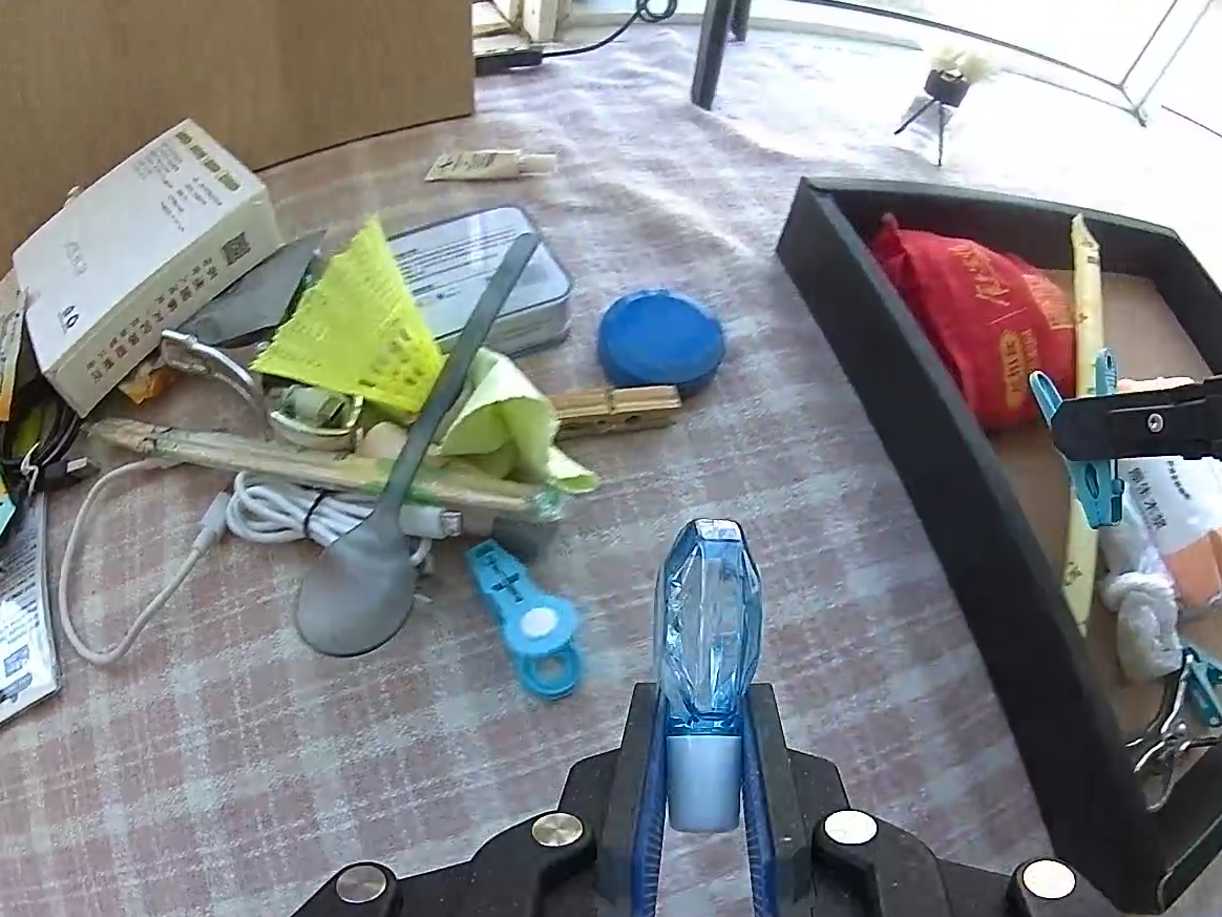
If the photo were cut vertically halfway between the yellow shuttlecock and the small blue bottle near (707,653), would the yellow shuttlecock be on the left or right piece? left
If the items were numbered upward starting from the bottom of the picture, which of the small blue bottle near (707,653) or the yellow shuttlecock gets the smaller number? the small blue bottle
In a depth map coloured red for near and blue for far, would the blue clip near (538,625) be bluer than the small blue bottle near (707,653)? yes
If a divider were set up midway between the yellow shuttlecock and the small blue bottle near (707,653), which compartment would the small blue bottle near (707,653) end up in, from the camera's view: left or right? right
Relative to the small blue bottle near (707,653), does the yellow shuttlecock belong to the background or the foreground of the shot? the background
